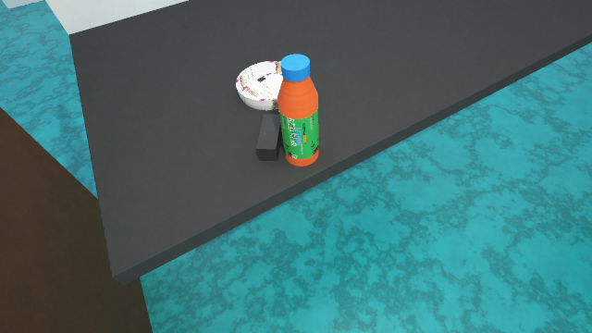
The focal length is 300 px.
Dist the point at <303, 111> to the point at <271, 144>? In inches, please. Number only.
3
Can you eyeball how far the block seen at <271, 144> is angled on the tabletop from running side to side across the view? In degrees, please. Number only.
85
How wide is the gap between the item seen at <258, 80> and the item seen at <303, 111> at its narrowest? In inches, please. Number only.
3
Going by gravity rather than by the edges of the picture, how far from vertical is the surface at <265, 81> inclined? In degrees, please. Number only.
90
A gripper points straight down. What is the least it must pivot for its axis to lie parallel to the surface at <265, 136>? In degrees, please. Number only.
90
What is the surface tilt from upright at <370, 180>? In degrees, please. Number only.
90
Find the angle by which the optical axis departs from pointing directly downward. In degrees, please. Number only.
39
